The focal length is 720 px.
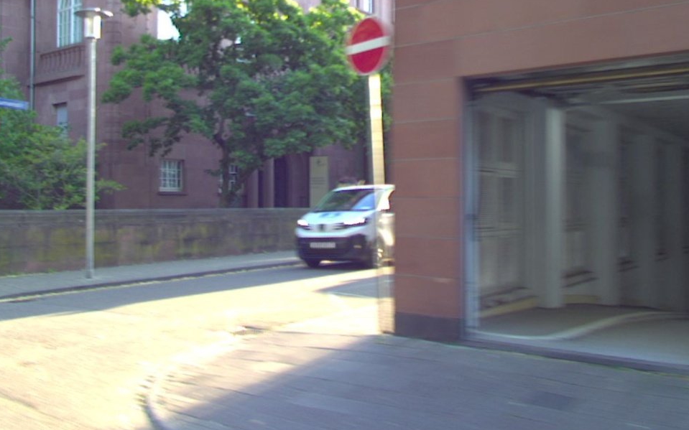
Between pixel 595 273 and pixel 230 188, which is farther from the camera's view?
pixel 230 188

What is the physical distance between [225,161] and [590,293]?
14.2 m

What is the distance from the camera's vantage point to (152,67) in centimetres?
2016

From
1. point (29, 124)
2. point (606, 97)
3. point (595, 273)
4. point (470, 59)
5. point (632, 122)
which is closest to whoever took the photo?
point (470, 59)

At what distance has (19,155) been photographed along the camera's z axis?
18981mm

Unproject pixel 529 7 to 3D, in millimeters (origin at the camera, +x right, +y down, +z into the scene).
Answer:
(1632, -1805, 6531)

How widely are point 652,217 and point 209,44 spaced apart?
13.0 metres

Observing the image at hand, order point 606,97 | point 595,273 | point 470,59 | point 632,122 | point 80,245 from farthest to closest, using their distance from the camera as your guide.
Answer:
1. point 80,245
2. point 632,122
3. point 595,273
4. point 606,97
5. point 470,59

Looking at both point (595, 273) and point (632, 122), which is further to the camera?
point (632, 122)

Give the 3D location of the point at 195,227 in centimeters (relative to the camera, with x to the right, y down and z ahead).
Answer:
(-362, 29, 1708)

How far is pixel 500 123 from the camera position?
112 feet

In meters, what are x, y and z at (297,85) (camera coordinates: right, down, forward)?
(-1.40, -3.67, 20.65)

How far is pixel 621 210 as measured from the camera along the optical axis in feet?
40.8

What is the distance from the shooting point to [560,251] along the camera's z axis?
9.77m

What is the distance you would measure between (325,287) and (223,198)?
15.5 metres

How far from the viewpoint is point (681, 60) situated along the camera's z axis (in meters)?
6.94

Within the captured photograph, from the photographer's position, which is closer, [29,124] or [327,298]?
[327,298]

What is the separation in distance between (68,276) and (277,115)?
8.07 metres

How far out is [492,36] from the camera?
670 centimetres

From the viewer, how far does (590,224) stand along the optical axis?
12.2 m

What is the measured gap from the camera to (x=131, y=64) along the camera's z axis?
2018cm

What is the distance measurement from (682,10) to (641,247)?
9607 mm

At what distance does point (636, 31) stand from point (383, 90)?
16.5 metres
